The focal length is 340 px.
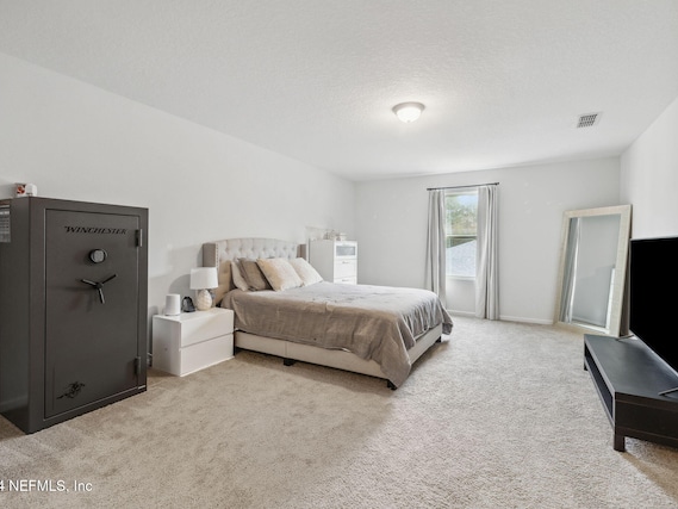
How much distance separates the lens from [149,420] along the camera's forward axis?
2266 millimetres

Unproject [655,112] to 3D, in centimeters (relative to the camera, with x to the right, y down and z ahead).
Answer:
(299, -134, 318)

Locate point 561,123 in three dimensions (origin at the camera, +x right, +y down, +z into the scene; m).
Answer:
(2.30, -1.36, 3.49)

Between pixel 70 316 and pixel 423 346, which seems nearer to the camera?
pixel 70 316

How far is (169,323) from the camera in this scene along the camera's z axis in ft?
10.1

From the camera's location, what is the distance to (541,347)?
3972 mm

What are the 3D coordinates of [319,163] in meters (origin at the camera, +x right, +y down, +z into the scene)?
(-0.31, -1.46, 5.46)

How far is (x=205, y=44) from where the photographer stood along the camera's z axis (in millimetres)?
2234

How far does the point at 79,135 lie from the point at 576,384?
15.2 feet

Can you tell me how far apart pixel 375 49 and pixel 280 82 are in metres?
0.87

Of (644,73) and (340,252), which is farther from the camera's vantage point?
(340,252)

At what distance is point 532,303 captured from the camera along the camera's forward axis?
5.29 meters

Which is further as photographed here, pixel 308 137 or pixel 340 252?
pixel 340 252

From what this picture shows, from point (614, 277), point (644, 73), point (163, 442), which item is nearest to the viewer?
point (163, 442)

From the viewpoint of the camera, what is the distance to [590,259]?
4.62 m

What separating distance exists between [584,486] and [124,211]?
10.8ft

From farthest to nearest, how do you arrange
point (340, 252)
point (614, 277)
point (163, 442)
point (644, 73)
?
point (340, 252) → point (614, 277) → point (644, 73) → point (163, 442)

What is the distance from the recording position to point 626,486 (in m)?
1.66

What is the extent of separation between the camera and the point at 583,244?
186 inches

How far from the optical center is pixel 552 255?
514cm

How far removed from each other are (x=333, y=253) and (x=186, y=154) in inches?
98.9

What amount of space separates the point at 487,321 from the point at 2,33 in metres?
6.06

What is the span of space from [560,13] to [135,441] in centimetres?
343
